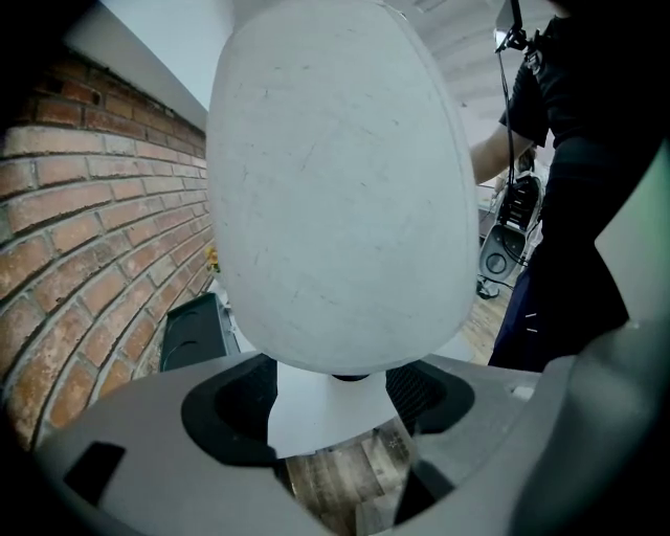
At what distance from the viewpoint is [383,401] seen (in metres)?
0.19

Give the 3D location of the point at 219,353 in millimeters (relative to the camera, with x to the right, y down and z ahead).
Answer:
(-178, 132, 197)

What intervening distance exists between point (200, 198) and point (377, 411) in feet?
3.14

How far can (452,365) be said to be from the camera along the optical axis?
0.05 m

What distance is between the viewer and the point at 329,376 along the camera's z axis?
0.769ft

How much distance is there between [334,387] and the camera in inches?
8.55

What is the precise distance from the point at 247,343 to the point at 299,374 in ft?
0.46

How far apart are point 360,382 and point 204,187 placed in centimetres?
100.3

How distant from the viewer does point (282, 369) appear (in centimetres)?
25.0

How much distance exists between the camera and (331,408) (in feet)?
0.62

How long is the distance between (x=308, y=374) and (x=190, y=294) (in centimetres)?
47.3

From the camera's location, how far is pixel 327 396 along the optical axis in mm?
207

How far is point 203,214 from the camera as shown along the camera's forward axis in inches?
23.52

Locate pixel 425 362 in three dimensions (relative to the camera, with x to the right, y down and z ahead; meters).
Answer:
(0.040, 0.042, 0.059)

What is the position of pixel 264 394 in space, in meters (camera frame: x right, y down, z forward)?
(-0.034, 0.061, 0.062)

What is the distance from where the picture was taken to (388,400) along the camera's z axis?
0.622 ft
